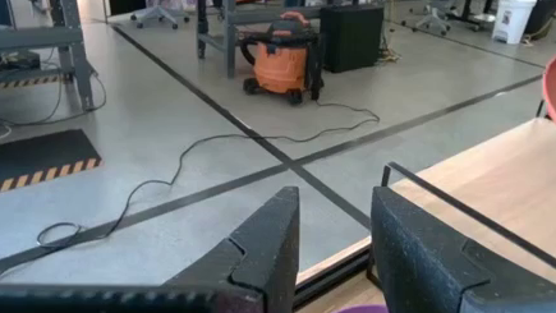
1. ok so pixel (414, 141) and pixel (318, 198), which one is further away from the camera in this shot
Pixel (414, 141).
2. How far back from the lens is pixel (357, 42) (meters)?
3.94 metres.
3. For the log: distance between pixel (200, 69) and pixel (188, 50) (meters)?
0.60 metres.
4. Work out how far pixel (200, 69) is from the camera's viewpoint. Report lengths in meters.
3.84 metres.
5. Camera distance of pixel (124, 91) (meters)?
3.28 metres.
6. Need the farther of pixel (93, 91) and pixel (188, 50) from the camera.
Pixel (188, 50).
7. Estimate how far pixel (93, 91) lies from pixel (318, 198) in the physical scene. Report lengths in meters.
2.06 metres.
